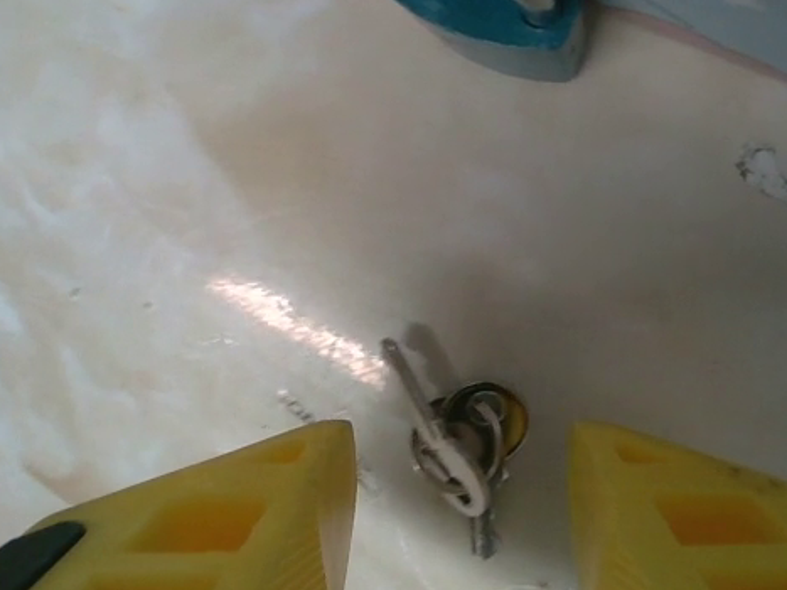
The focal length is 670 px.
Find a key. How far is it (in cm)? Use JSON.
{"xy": [462, 435], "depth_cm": 10.7}
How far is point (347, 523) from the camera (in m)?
0.094
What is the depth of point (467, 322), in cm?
10.7
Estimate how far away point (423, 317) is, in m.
0.109
